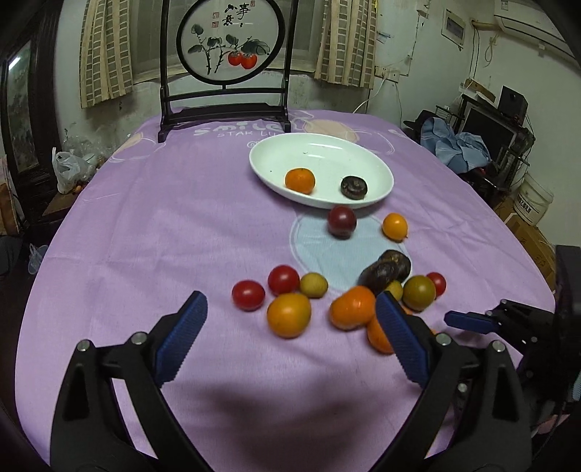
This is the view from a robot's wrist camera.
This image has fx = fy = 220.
How much further away from here is the white oval plate at (378, 165) than the dark fruit at (353, 187)? Tell me briefly.
Just about 7.0 cm.
For this photo, is the spot at pixel (448, 72) or the orange-yellow fruit at (289, 314) closer to the camera? Answer in a sentence.
The orange-yellow fruit at (289, 314) is in front.
Quick check: how far is the white oval plate at (378, 165) from the orange-yellow fruit at (289, 314)? Tell me briefly.
34.8 cm
Find which of the spot at pixel (217, 248) and the spot at pixel (308, 175) lies farther from the camera. Answer in a sentence.
I think the spot at pixel (308, 175).
